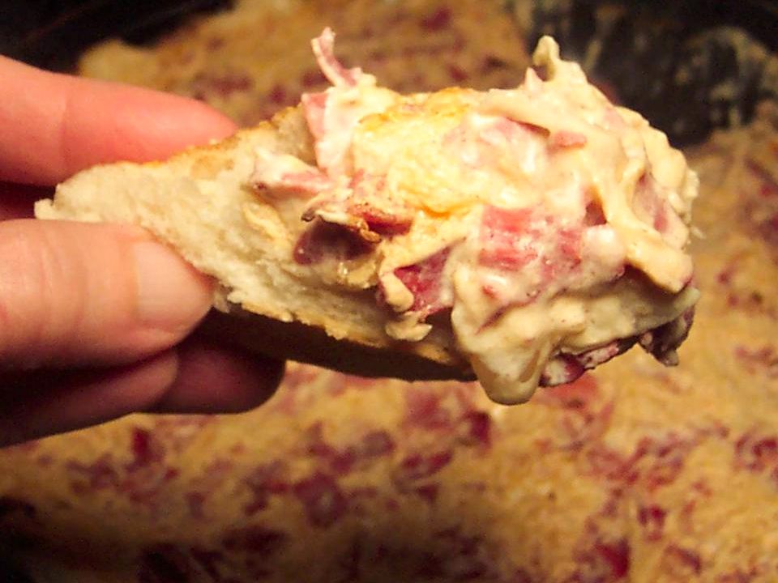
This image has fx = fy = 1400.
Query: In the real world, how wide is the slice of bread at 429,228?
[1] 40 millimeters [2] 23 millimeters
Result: 1
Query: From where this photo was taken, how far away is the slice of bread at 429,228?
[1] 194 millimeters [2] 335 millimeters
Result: 1
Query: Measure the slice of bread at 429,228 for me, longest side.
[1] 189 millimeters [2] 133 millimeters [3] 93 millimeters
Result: 3
